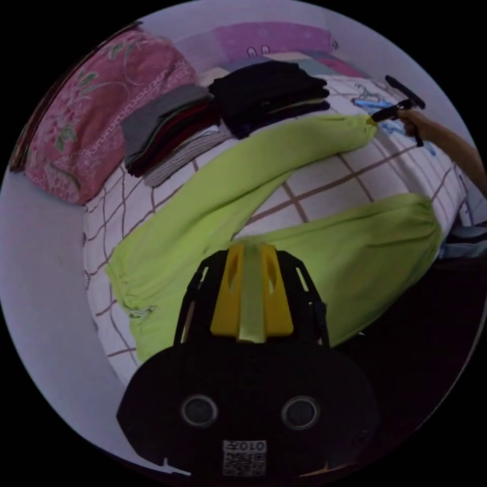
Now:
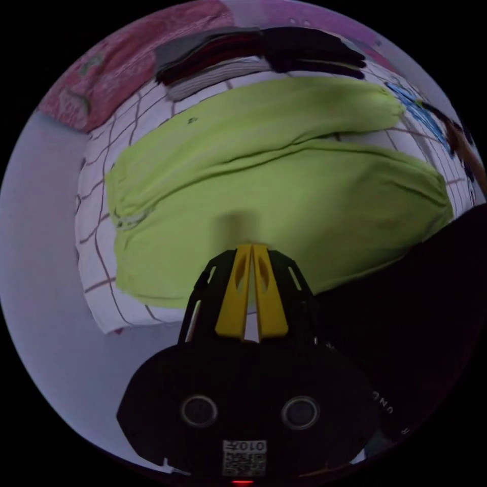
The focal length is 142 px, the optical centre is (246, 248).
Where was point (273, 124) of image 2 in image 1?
[237, 225]
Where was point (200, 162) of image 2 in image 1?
[182, 273]
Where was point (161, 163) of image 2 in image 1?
[152, 266]
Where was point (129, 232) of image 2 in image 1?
[140, 323]
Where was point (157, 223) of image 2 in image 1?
[161, 319]
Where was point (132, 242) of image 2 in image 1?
[145, 329]
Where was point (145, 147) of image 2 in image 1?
[136, 244]
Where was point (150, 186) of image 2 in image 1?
[149, 287]
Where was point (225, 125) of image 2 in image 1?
[196, 232]
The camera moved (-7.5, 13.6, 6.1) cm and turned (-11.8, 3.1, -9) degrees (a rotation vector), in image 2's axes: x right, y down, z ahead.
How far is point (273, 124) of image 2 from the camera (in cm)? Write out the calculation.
Match in image 1: (237, 225)
Lens distortion: too large to triangulate
Depth by eye ≈ 21.1 cm
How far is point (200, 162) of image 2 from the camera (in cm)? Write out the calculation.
Match in image 1: (182, 273)
Lens distortion: too large to triangulate
Depth by eye ≈ 23.6 cm
